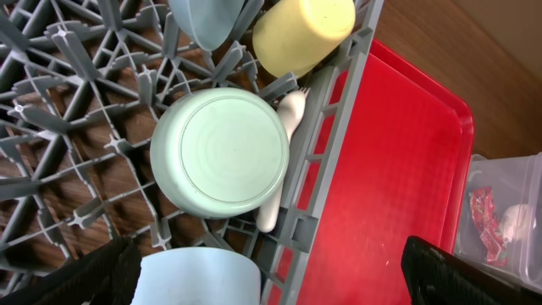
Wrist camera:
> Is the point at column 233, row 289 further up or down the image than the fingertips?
Down.
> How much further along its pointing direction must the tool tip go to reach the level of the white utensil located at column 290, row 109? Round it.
22 cm.
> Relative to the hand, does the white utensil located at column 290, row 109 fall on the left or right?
Right.
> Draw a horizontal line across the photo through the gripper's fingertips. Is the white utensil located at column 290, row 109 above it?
Yes.
